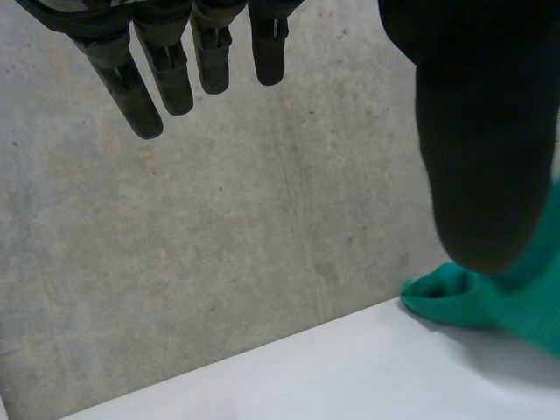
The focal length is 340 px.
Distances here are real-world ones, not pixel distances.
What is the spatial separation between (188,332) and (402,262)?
0.47m

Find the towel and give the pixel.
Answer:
[490,297]

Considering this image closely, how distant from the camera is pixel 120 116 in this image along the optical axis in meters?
0.60

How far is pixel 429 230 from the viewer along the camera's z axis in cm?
77.4

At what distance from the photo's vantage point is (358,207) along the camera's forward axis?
2.379 ft

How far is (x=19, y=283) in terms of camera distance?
0.57 meters

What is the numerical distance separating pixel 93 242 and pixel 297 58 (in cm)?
51.7

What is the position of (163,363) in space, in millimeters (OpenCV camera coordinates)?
(-218, 279, 632)

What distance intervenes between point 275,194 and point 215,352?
1.064 ft

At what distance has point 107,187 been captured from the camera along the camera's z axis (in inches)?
23.57

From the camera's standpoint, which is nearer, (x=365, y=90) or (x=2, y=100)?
(x=2, y=100)

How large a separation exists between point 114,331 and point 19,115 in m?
0.40

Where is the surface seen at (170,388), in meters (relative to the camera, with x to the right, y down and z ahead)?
(-0.195, 0.309, 0.602)

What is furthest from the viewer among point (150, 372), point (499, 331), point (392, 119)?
point (392, 119)

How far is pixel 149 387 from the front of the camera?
0.62 meters

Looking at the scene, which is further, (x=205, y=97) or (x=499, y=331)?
(x=205, y=97)

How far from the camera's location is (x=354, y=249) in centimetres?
72.7

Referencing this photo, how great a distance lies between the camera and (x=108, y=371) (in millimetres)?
609
